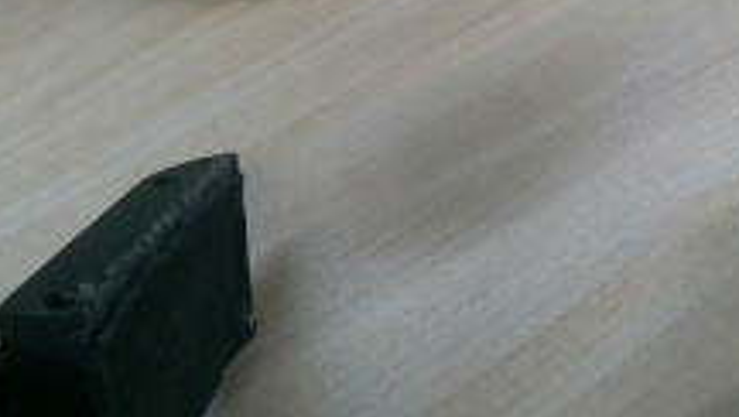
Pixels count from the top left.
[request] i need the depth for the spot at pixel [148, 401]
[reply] ~75 millimetres
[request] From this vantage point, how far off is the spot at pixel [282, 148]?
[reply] ~127 millimetres
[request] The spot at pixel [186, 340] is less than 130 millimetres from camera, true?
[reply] yes
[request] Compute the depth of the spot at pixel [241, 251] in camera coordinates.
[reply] ~95 millimetres
